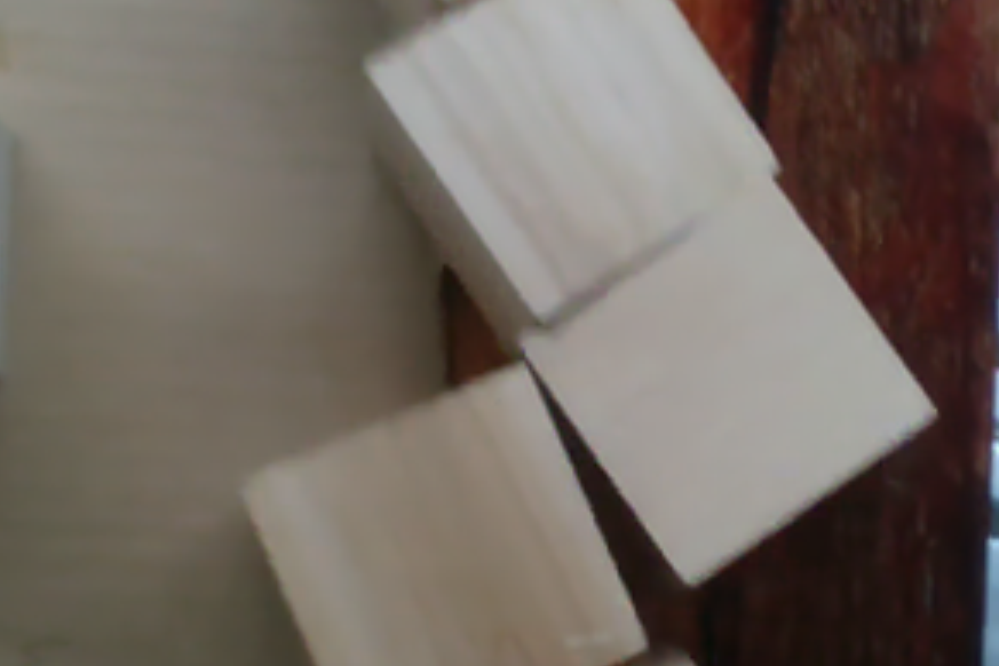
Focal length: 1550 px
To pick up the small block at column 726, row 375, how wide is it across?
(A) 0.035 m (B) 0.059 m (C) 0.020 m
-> (B)
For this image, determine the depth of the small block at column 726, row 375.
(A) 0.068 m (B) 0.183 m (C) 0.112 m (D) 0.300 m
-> (D)
